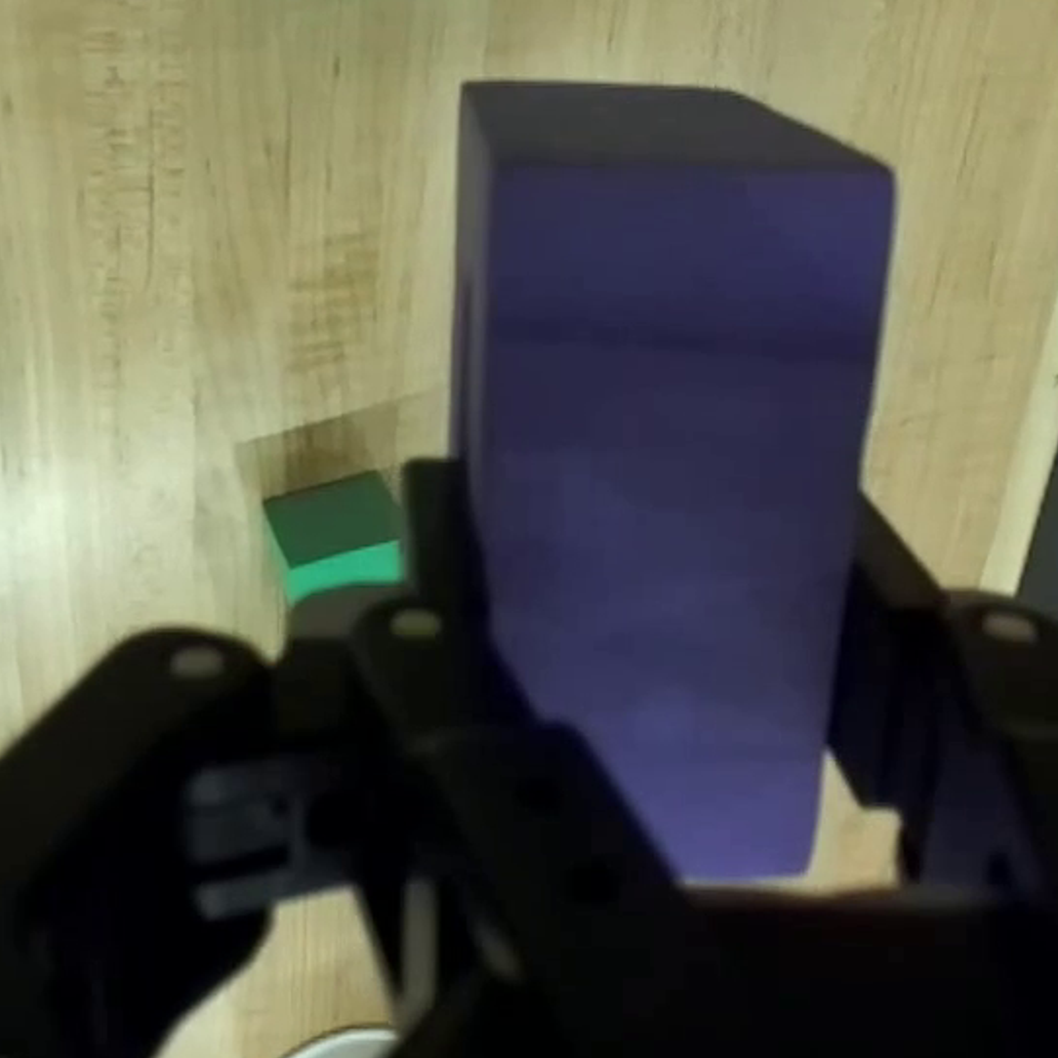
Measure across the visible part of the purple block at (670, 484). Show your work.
Physical span ≈ 3.9 cm
Edges: (467, 476), (857, 493)
Span in the image = √((857 − 467)² + (493 − 476)²) = 390 px
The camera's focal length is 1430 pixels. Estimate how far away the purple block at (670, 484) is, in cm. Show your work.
Depth = focal length × physical span / span in the image = 1430 × 3.9 / 390 = 14.3 cm
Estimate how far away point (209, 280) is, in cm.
39.2
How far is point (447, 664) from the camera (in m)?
0.119
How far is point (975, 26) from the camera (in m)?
0.431
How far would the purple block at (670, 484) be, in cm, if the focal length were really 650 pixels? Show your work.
Depth = focal length × physical span / span in the image = 650 × 3.9 / 390 = 6.5 cm
